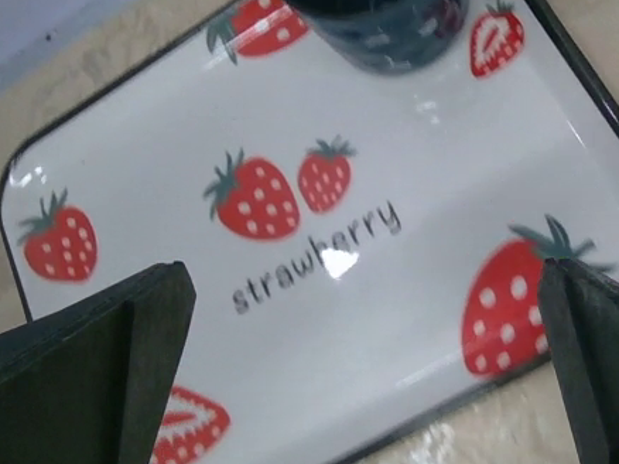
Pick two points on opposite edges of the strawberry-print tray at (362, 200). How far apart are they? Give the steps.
Real size ≈ 26.4 cm
Opposite edges: (215, 17), (441, 408)
Size in pixels = √((441 - 215)² + (408 - 17)²) = 452 px
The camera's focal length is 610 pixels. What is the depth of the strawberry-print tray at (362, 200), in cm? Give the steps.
Depth = focal length · real size / size in pixels = 610 · 26.4 / 452 = 35.6 cm
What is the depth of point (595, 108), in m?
0.305
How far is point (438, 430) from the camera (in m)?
0.306
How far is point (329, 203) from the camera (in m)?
0.342
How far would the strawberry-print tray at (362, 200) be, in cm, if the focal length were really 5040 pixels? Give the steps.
Depth = focal length · real size / size in pixels = 5040 · 26.4 / 452 = 294.4 cm
